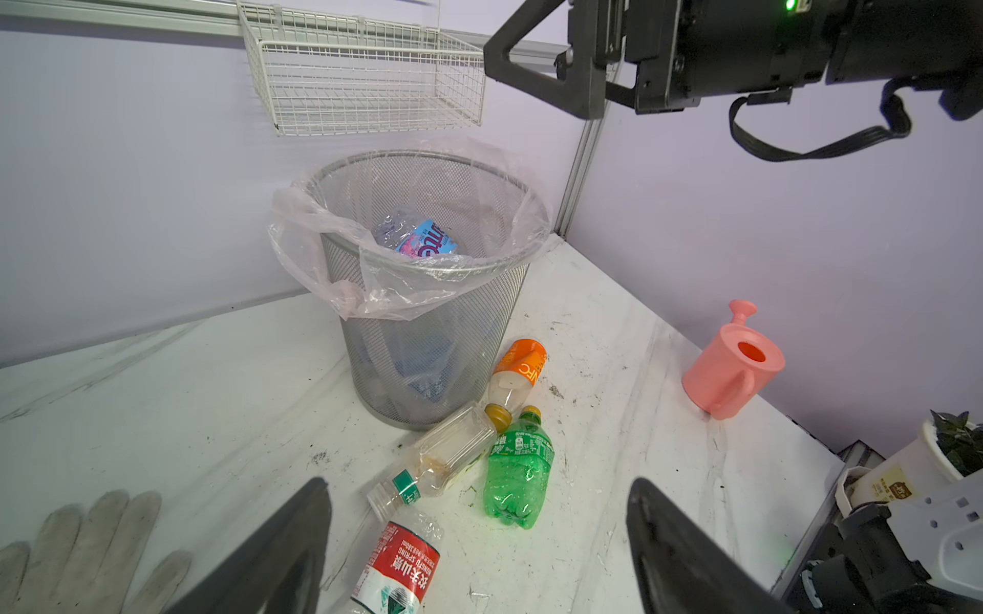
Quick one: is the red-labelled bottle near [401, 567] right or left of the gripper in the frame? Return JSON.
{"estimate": "left"}
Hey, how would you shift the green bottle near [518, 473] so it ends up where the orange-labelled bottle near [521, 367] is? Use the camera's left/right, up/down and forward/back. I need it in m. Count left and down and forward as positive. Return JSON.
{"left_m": -0.016, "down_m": -0.100, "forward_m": 0.108}
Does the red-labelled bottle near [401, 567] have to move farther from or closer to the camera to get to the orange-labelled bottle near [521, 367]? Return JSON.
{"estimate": "farther"}
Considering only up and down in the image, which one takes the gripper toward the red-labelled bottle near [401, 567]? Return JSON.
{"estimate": "down"}
